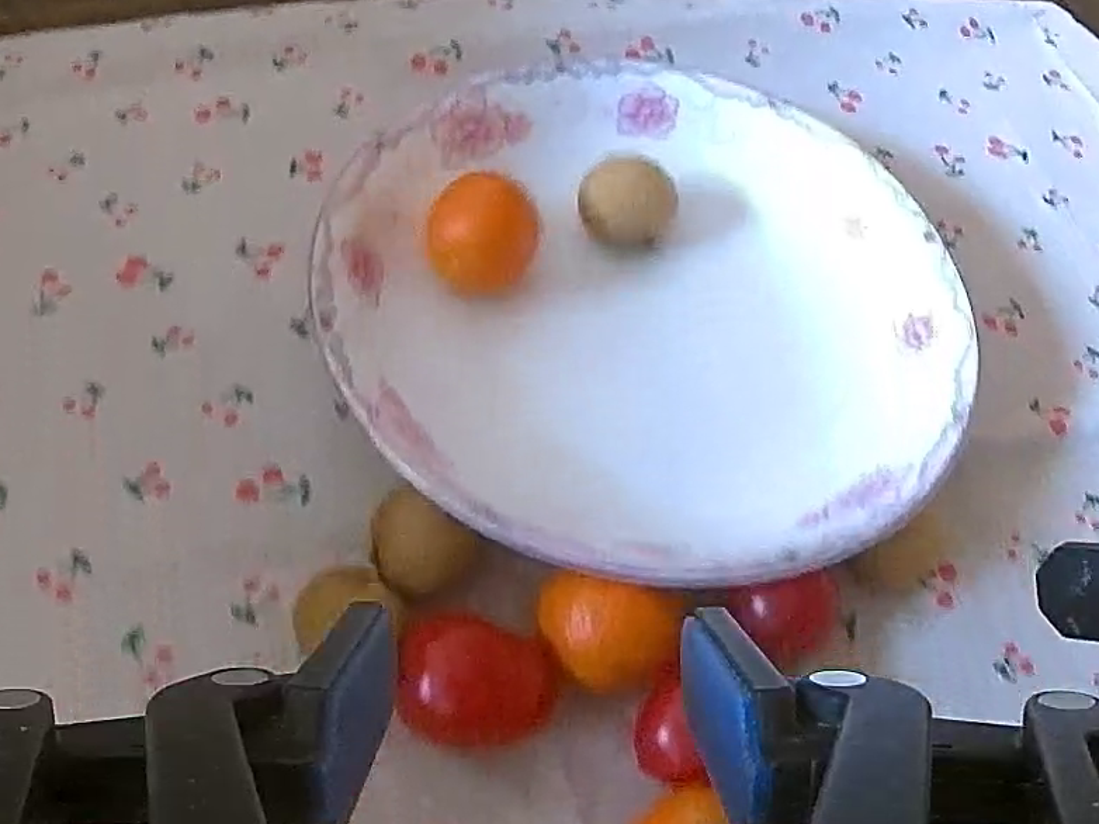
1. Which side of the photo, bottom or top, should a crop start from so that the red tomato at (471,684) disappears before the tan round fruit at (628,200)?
bottom
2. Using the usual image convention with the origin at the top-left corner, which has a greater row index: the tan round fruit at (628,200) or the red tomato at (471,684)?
the red tomato
